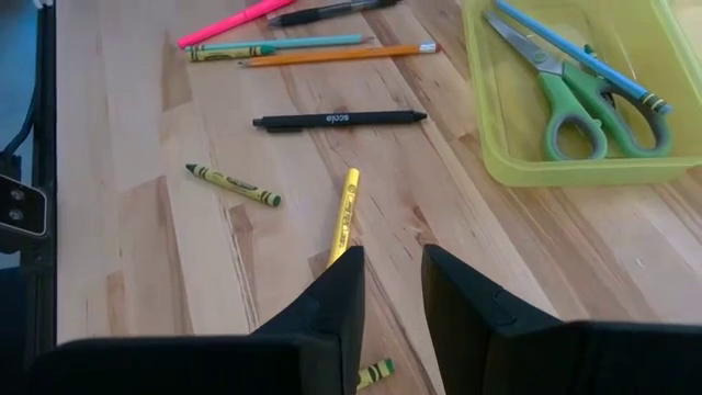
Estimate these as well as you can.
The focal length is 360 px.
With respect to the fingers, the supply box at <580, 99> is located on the right.
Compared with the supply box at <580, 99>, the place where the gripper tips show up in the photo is lower.
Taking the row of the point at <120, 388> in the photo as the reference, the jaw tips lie above it.
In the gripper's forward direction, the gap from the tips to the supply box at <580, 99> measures 7 inches.
